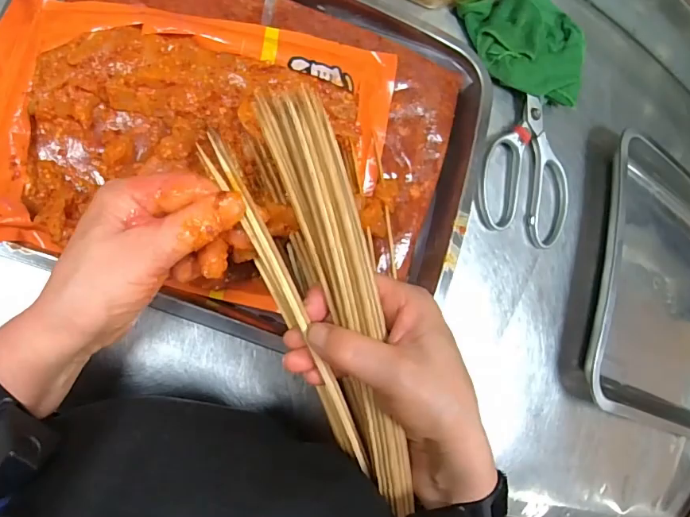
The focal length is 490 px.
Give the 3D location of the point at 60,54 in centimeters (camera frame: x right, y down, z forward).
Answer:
(-18.8, -15.7, 28.8)

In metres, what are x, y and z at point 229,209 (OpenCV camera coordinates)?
(-0.056, -0.025, 0.238)

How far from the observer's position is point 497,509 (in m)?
0.27

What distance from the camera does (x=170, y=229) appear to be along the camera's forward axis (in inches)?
8.89

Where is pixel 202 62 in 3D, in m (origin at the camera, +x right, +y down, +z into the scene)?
(-0.091, -0.143, 0.323)

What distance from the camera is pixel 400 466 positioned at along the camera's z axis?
274 millimetres

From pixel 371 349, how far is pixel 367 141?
17.9cm

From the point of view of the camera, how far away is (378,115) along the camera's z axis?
0.37 metres

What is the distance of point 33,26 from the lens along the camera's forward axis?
0.29 meters

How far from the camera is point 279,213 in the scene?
27.9 centimetres

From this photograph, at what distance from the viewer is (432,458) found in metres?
0.27

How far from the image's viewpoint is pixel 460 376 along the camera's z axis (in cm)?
25.5

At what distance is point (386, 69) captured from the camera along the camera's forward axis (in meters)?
0.37
